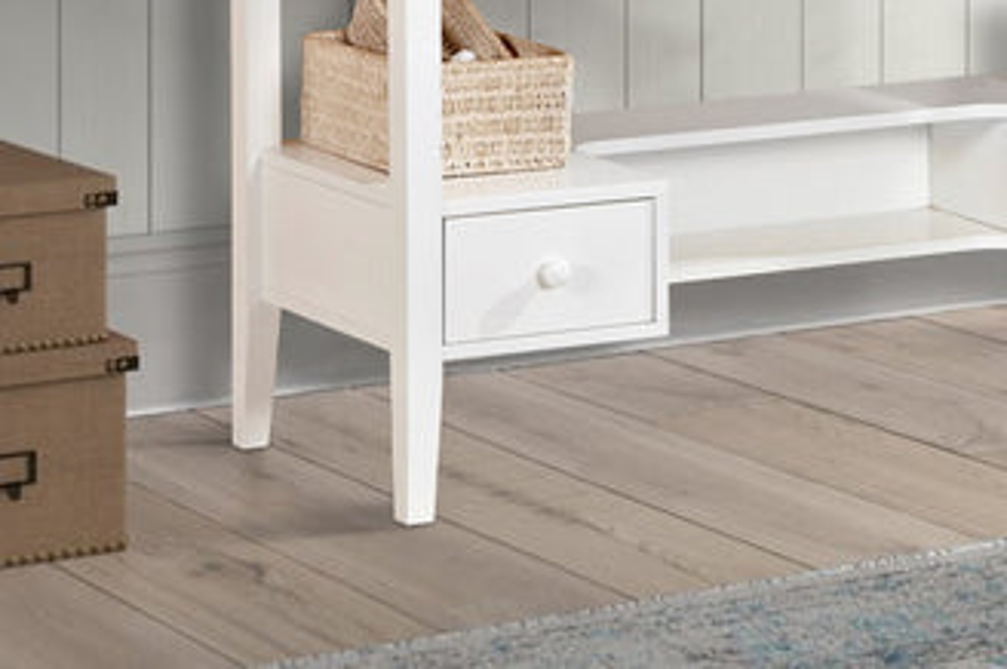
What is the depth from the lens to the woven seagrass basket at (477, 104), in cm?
497.2
